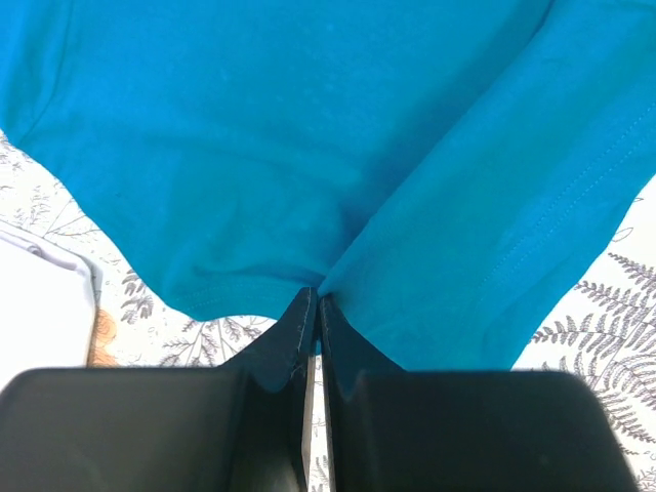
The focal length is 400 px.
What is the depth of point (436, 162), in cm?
16.3
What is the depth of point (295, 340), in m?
0.094
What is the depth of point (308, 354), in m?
0.086
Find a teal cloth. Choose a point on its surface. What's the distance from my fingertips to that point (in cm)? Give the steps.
Where the fingertips would meet: pixel (316, 298), depth ≈ 14.9 cm
Teal cloth: pixel (428, 161), depth ≈ 16.2 cm
Ahead = object depth − fingertip depth = 16.2 − 14.9 = 1.3 cm
Right of the fingertips ≈ 4.5 cm
Down from the fingertips ≈ -5.4 cm
Total distance = √(ahead² + right² + down²) = √(1.3² + 4.5² + (-5.4)²) = 7.1 cm
